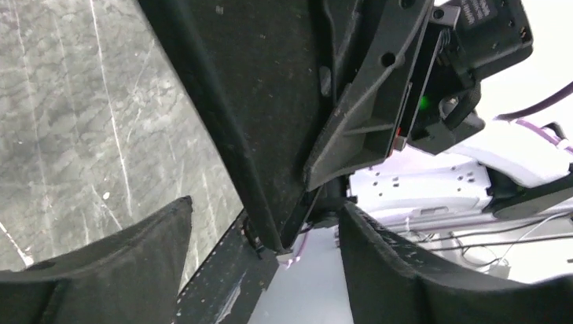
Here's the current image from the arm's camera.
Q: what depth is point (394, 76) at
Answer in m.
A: It's roughly 0.196m from the lens.
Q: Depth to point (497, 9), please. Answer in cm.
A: Roughly 23.1cm from the viewpoint.
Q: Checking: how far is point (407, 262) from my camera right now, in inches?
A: It's 3.2in away.
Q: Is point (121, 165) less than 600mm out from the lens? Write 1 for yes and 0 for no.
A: 1
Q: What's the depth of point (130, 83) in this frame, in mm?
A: Looks like 366mm.
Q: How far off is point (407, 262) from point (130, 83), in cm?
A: 36.4cm
